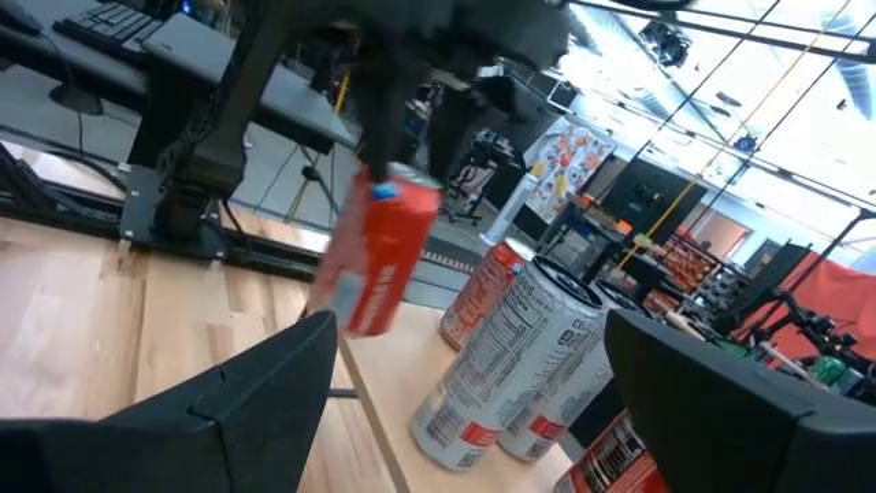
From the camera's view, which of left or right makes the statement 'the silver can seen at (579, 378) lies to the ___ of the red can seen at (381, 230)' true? Right.
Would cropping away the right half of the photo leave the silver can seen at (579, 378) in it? No.
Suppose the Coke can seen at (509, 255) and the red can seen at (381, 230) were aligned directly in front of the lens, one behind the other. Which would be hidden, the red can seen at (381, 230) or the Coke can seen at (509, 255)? The Coke can.
